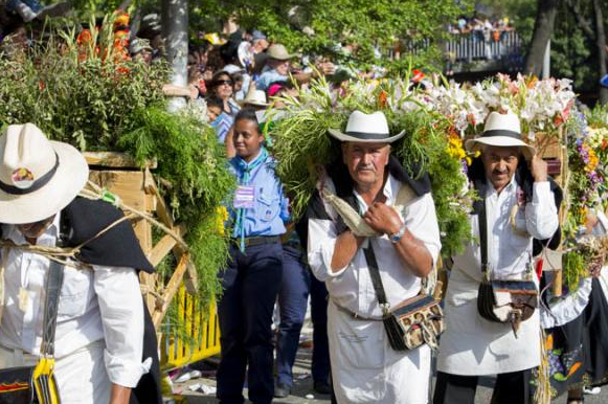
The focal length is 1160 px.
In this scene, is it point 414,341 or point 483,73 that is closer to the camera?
point 414,341

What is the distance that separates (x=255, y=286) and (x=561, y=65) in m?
34.5

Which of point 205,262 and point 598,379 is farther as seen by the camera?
point 598,379

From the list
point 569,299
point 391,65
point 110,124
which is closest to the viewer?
point 110,124

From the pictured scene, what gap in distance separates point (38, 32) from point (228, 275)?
2.49 m

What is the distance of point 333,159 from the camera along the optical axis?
593cm

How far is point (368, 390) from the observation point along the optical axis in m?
5.67

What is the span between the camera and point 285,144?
6.08 meters

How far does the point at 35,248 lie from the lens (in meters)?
4.13

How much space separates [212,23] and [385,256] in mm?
11751

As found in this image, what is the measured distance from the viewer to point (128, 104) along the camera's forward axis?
208 inches

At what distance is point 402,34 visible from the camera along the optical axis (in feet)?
49.6

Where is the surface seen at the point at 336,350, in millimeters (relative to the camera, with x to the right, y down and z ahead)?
(163, 746, 5844)

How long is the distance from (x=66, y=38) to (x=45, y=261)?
144 cm

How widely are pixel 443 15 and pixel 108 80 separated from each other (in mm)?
10909

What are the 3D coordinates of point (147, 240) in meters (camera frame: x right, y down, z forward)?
(-0.73, 0.18, 5.38)

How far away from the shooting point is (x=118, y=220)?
427 centimetres

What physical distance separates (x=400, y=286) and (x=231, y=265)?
271 centimetres

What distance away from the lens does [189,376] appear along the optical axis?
31.4 ft

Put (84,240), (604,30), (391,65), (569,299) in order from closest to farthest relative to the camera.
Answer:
(84,240) < (569,299) < (391,65) < (604,30)

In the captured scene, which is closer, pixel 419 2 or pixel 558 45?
pixel 419 2

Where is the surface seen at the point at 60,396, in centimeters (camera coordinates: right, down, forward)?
(-88, 70, 414)

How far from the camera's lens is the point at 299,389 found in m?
9.52
